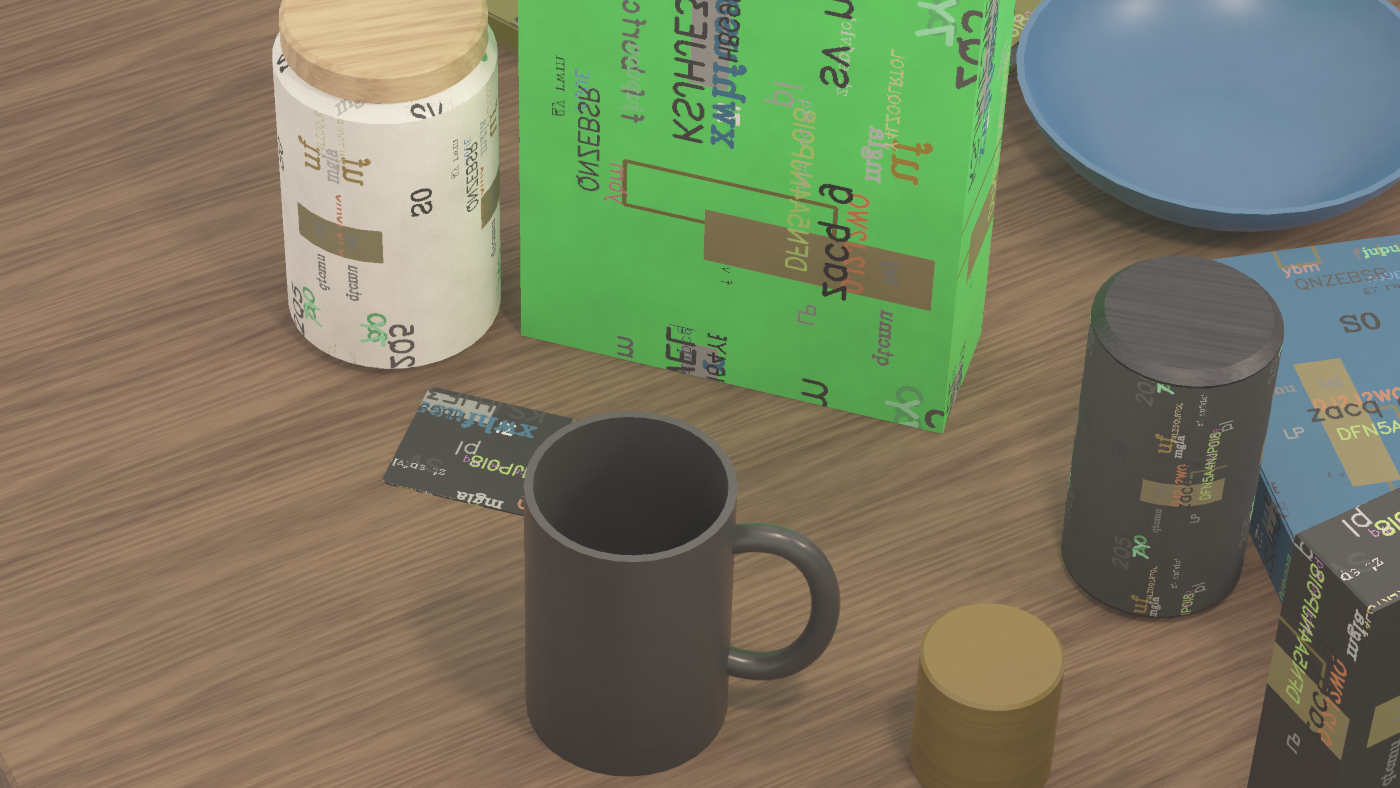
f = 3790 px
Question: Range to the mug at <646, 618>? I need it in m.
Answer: 1.25m

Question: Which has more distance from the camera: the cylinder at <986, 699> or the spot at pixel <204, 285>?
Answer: the spot at pixel <204, 285>

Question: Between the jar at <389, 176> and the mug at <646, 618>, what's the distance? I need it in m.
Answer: 0.22m

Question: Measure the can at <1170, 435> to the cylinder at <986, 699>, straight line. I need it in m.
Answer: 0.11m

